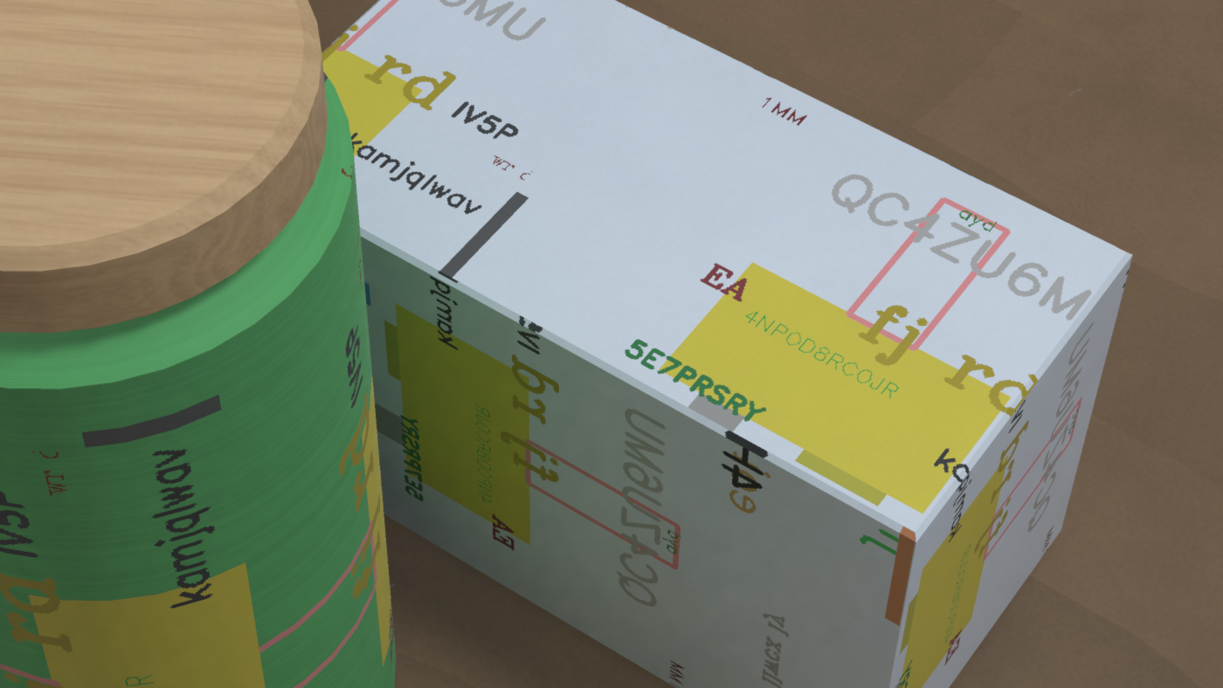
> So how far away from us is the box at (708, 347) in this picture, in mm? Just the number.
385
> Quick one: the surface at (1100, 419) nearer the lens than the surface at (241, 544)? Answer yes or no.
no
> How far is the surface at (651, 425) from me, looking through this camera, in mm? Just the number.
385
